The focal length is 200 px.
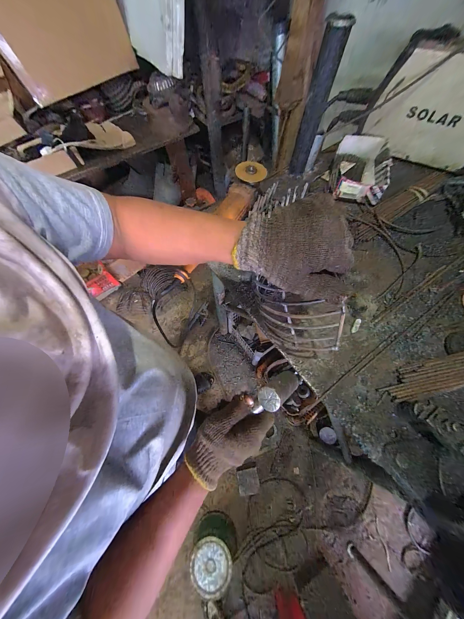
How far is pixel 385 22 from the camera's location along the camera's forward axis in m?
0.69

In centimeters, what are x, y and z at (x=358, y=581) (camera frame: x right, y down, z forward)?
(54.2, 116.1, 85.6)

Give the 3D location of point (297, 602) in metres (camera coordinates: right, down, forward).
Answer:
(0.271, 1.210, 0.827)

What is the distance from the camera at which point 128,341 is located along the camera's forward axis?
0.949 ft

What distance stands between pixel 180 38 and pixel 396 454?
1456 millimetres

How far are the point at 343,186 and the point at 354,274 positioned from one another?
0.27 meters

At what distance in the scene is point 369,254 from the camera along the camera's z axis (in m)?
0.53

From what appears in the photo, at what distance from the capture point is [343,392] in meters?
0.38

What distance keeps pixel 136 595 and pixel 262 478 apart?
0.99 meters

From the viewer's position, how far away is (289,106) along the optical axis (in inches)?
35.29

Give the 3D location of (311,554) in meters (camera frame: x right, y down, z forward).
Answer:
(0.350, 1.082, 0.887)

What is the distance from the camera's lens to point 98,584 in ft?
0.67

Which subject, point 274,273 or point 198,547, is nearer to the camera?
point 274,273

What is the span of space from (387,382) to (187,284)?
1.30m

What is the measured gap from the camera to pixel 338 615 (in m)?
0.76

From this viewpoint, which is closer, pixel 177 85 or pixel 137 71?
pixel 177 85

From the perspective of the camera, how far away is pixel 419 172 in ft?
2.02

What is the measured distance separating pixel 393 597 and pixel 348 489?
14.46 inches

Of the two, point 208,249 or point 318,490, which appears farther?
point 318,490

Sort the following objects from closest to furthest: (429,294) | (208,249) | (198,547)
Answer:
(208,249) < (429,294) < (198,547)

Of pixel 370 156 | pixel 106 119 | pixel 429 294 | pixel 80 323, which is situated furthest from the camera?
pixel 106 119

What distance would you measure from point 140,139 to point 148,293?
2.930ft

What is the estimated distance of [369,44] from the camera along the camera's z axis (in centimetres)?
74.4
